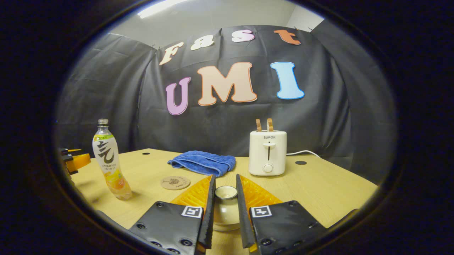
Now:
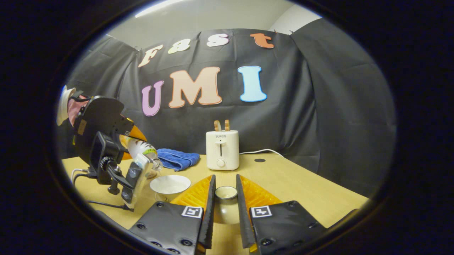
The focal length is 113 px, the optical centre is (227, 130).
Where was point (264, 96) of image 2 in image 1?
[302, 93]
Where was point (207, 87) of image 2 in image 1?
[240, 83]
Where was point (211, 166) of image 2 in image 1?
[255, 172]
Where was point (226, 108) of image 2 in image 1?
[262, 106]
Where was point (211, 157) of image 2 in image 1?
[256, 161]
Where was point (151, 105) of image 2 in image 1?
[177, 103]
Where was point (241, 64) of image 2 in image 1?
[272, 60]
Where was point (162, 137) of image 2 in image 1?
[192, 138]
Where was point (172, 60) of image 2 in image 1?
[197, 56]
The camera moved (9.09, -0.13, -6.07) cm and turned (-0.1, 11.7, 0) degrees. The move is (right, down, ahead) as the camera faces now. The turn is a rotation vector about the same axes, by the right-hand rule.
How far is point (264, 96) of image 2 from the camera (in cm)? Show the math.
In image 1: (302, 93)
Lens distortion: too large to triangulate
Estimated depth ≈ 71.2 cm
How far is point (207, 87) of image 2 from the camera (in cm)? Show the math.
In image 1: (240, 83)
Lens distortion: too large to triangulate
Estimated depth ≈ 74.3 cm
